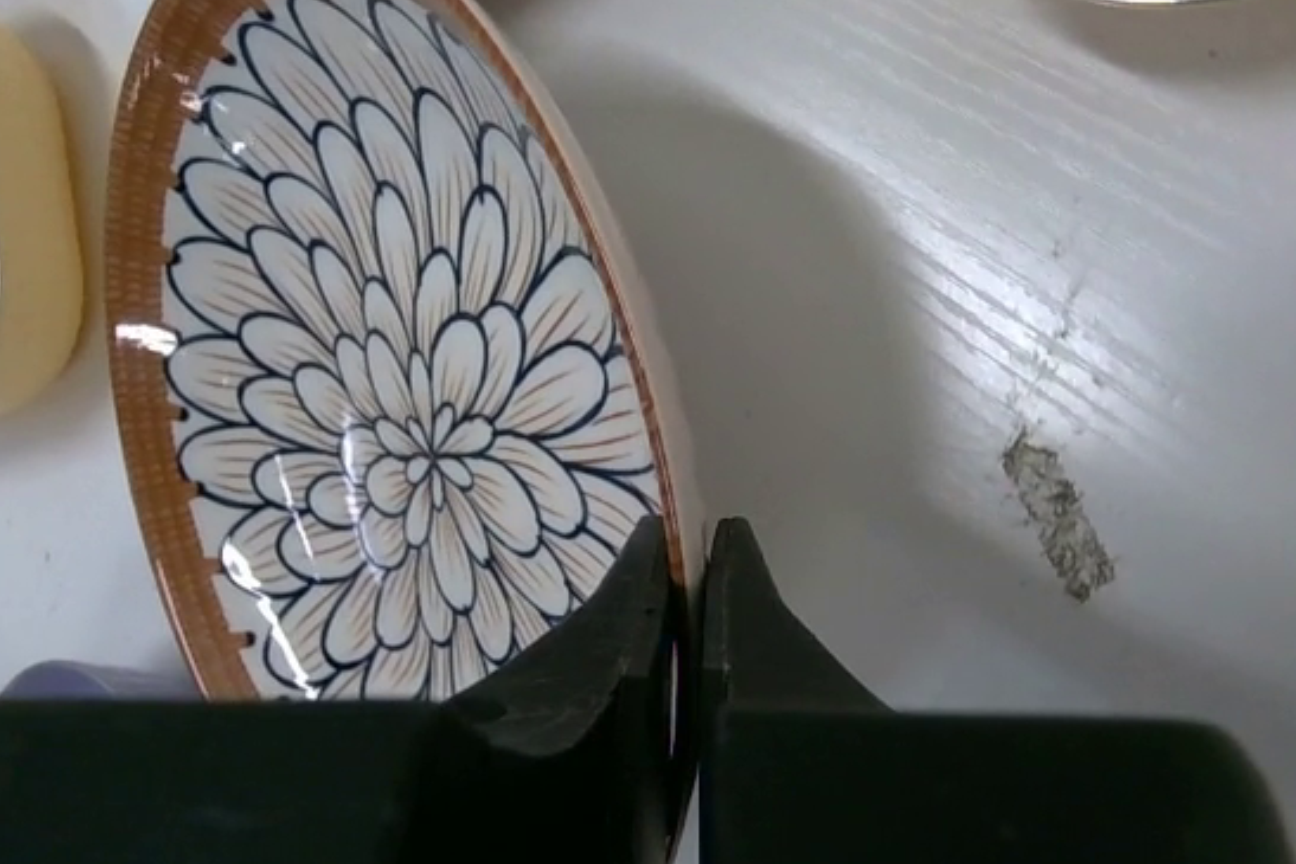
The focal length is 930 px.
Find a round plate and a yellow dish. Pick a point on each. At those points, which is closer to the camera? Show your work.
Round plate: pixel (387, 372), depth ≈ 20.8 cm
Yellow dish: pixel (17, 237), depth ≈ 26.7 cm
Comparison: 20.8 < 26.7
Answer: round plate
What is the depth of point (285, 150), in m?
0.200
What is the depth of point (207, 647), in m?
0.226
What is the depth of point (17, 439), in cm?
31.7
